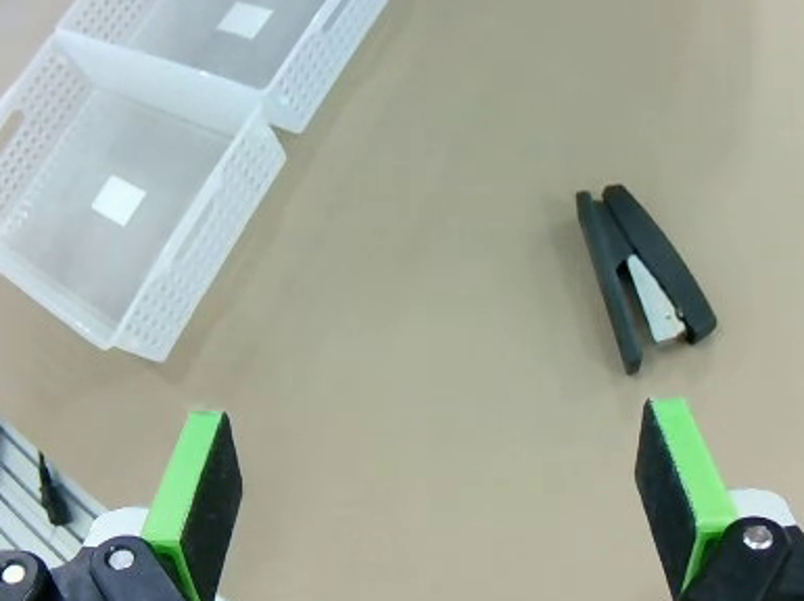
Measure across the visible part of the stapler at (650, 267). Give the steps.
Real size ≈ 5.5 cm
Edges: (597, 285), (680, 257)
Size in the image = √((680 − 597)² + (285 − 257)²) = 88 px
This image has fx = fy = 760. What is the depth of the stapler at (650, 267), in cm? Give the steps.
Depth = focal length × real size / size in the image = 760 × 5.5 / 88 = 47.5 cm
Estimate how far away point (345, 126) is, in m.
0.606
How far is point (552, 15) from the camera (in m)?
0.600
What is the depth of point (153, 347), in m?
0.529
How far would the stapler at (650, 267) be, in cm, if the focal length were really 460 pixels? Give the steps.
Depth = focal length × real size / size in the image = 460 × 5.5 / 88 = 28.8 cm
